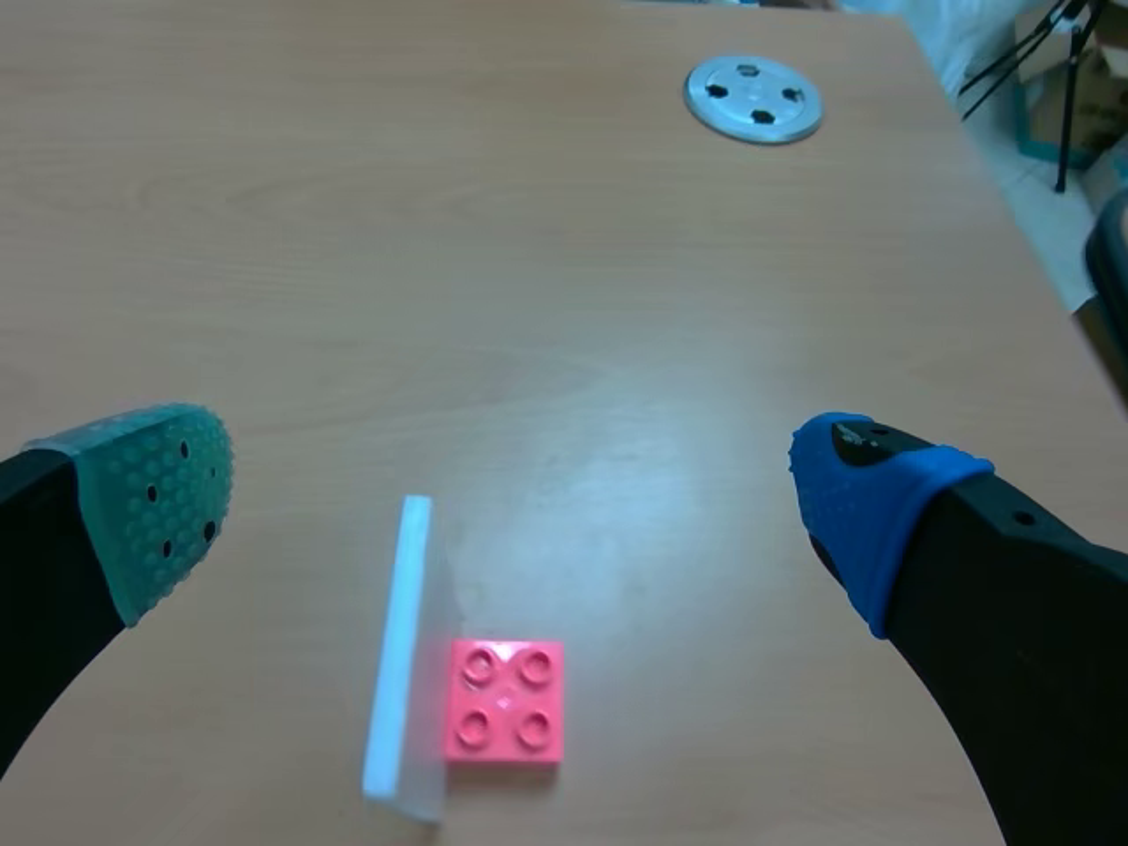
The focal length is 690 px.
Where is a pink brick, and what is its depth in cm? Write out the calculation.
Position in the image: (506, 700)
Opposite edges: (501, 765), (506, 640)
Size in pixels = √((506 - 501)² + (765 - 640)²) = 125 px
True size ≈ 3.4 cm
Distance = focal length · true size / size in pixels = 690 · 3.4 / 125 = 18.8 cm
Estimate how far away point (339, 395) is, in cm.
26.0
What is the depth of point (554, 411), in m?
0.263
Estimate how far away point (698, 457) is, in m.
0.258
